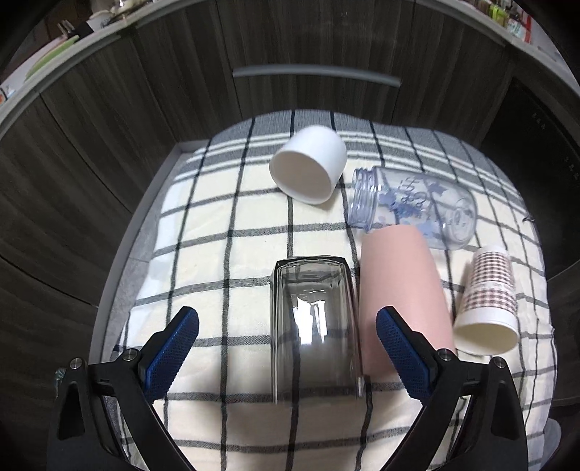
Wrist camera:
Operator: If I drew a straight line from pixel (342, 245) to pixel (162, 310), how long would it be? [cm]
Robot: Around 19.2 centimetres.
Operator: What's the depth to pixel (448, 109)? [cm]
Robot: The depth is 55.0 centimetres.
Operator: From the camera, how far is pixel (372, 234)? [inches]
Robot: The depth is 6.5 inches.
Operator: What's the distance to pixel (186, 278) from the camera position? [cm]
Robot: Looks like 20.6 centimetres.
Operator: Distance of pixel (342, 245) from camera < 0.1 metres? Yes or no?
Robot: no
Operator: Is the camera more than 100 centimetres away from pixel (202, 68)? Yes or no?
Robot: no
